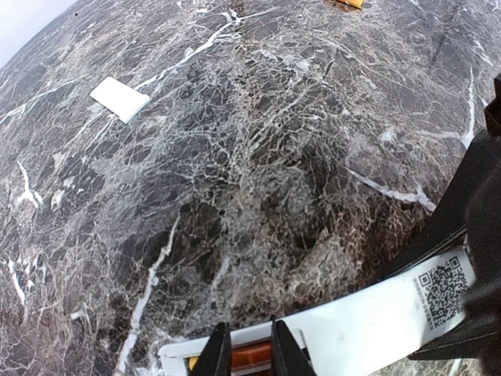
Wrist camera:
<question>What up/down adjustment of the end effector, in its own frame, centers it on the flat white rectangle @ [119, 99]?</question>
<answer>up: 7.5 centimetres</answer>
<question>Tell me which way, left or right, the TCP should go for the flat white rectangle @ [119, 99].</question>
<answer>left</answer>
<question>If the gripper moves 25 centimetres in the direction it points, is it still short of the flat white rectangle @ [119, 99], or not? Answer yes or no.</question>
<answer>no</answer>
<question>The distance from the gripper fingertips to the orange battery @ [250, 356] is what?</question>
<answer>1.0 centimetres</answer>
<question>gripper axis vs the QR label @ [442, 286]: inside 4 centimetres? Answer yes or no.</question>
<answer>no</answer>
